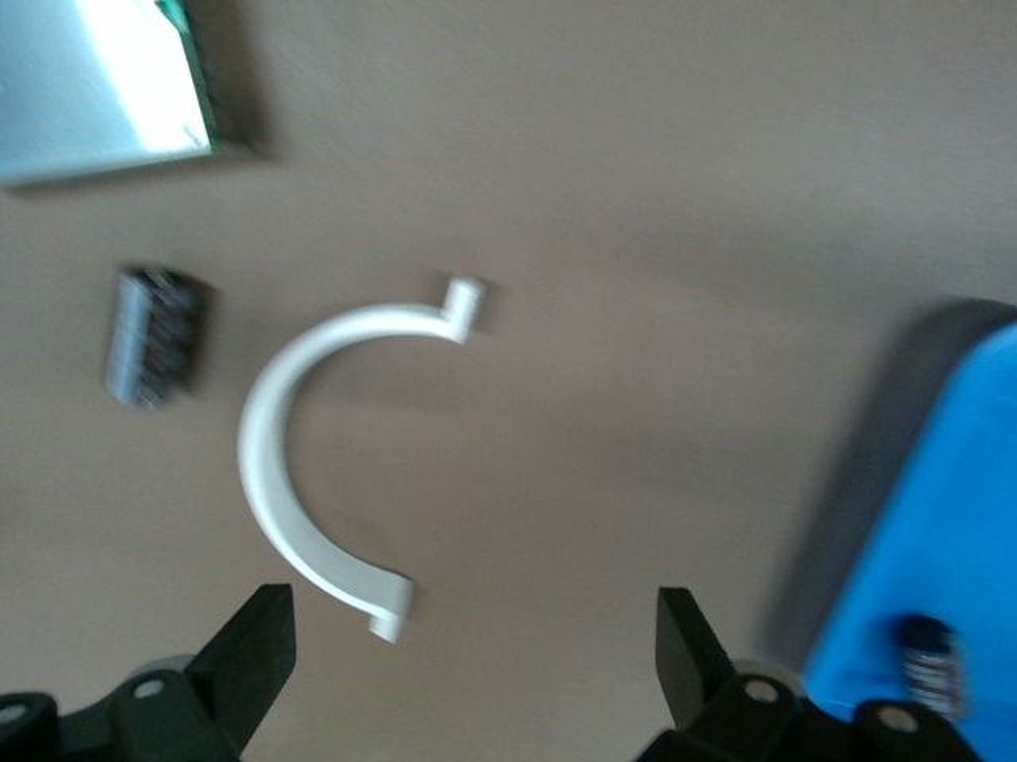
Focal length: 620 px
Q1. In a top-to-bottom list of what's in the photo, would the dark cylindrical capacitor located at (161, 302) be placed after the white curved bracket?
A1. no

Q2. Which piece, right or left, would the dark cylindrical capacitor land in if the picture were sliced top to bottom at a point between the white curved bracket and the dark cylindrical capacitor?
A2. left

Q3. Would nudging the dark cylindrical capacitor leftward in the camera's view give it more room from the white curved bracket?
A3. yes

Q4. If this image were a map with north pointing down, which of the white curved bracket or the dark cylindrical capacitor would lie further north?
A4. the white curved bracket

